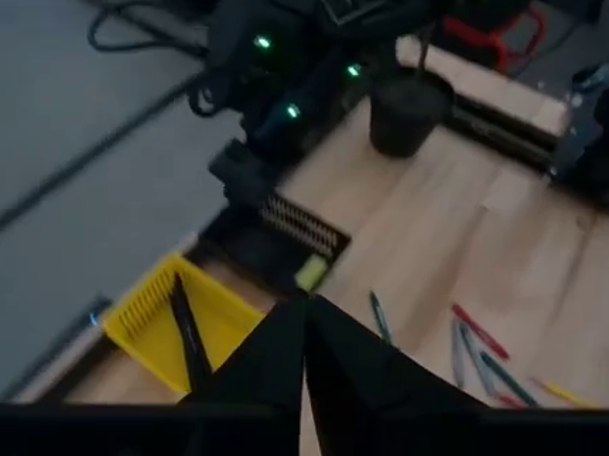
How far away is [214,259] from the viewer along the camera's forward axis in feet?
1.880

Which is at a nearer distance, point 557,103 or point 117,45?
point 557,103

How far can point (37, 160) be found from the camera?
1662mm

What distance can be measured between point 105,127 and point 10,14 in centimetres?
99.9

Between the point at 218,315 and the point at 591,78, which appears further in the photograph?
the point at 591,78

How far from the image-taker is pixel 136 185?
5.405 ft

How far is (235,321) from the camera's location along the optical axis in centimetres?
51.2

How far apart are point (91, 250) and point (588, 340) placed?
1.381m

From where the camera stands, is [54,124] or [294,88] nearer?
[294,88]

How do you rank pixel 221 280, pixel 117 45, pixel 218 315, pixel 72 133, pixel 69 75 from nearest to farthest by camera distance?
pixel 218 315 < pixel 221 280 < pixel 72 133 < pixel 69 75 < pixel 117 45

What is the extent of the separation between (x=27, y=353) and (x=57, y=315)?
13.3cm

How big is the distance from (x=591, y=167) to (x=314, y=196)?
39.5cm

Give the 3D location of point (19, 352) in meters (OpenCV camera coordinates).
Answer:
(-0.824, 0.358, 1.240)

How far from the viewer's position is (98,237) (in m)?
1.497

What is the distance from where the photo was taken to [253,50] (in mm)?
325

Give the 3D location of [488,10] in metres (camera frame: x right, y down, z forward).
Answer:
(0.785, -0.936, 2.052)

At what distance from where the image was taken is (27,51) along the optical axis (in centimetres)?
202.4

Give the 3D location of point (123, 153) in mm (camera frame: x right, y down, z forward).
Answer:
(-703, -291, 1730)

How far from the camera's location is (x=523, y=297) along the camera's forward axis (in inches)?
23.31

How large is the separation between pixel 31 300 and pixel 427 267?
1.255 metres

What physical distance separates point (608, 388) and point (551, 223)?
0.230 metres

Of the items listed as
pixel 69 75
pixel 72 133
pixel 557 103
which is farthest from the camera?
pixel 69 75

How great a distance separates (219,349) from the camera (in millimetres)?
502
